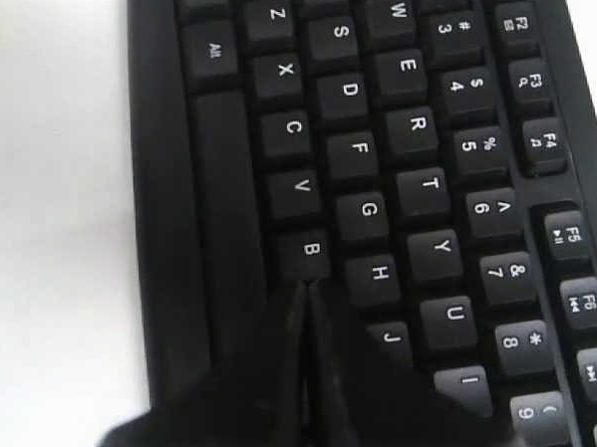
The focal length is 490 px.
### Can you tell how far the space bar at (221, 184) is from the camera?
~5.8 inches.

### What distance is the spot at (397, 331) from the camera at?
~5.5 inches.

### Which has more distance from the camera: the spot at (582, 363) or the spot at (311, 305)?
The spot at (582, 363).

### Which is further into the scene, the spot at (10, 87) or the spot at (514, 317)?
The spot at (10, 87).

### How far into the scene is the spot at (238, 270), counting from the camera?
~5.7 inches.

